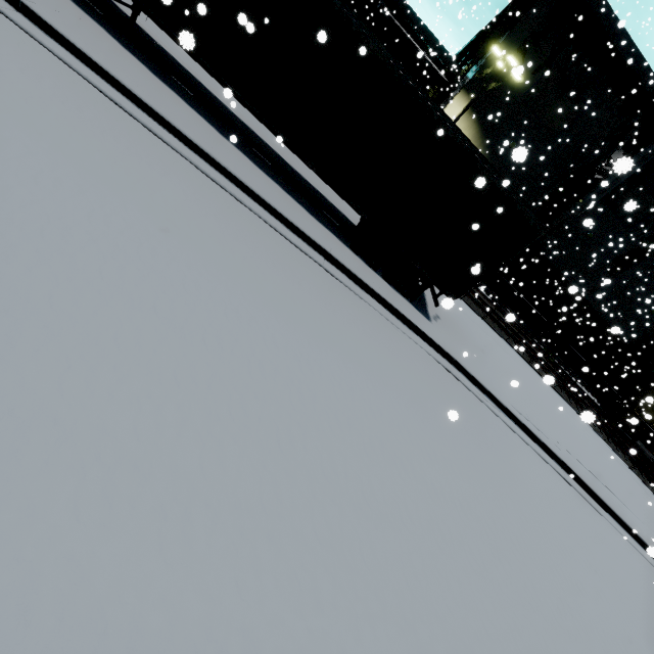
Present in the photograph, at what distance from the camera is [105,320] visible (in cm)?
314

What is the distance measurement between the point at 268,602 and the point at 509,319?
19.0 feet

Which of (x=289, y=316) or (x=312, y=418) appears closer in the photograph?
(x=312, y=418)

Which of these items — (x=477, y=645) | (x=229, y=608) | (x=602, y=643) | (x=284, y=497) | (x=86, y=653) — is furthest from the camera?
(x=602, y=643)

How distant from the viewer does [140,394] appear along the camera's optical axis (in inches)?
114

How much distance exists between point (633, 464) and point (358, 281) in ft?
70.3

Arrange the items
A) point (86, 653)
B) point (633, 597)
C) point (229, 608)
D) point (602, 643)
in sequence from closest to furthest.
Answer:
point (86, 653) < point (229, 608) < point (602, 643) < point (633, 597)

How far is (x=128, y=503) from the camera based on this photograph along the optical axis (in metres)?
2.35

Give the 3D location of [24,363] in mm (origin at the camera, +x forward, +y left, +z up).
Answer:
(2486, 2304, -276)

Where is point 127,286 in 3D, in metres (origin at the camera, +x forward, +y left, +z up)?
(3.58, 2.18, 0.44)

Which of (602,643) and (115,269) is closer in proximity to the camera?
(115,269)

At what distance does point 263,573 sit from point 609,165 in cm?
3317

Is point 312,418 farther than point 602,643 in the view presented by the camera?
No

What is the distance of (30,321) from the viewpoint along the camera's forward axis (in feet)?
8.86

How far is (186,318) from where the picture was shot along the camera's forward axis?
3.85 m

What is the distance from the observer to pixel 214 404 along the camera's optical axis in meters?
3.34

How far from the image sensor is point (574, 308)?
29.4 m

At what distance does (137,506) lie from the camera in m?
2.38

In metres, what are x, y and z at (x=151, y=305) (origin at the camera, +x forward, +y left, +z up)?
(3.62, 1.94, 0.24)

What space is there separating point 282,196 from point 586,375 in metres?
38.2

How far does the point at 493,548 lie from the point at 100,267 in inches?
256

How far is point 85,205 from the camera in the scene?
3.93m

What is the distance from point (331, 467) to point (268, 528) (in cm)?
112
